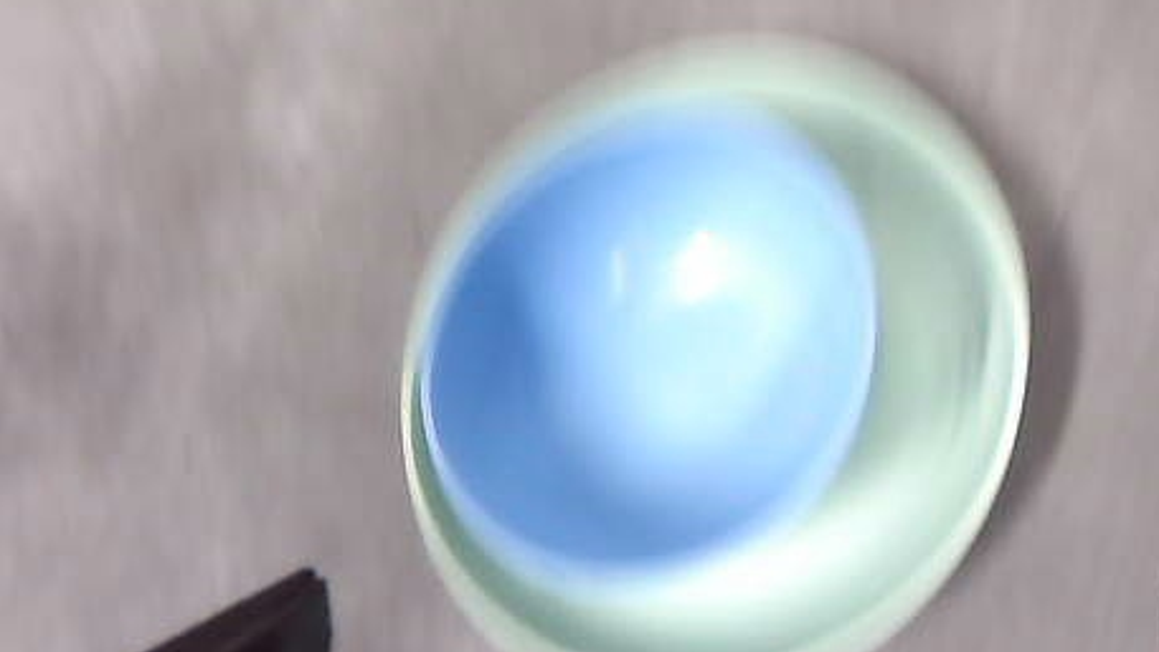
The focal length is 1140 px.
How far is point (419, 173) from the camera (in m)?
0.428
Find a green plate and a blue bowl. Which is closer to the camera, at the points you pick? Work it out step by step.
Green plate: pixel (731, 635), depth ≈ 33.8 cm
Blue bowl: pixel (653, 343), depth ≈ 37.4 cm
Depths: 33.8 < 37.4
Closer to the camera: green plate
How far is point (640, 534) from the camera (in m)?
0.330
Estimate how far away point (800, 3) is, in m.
0.391
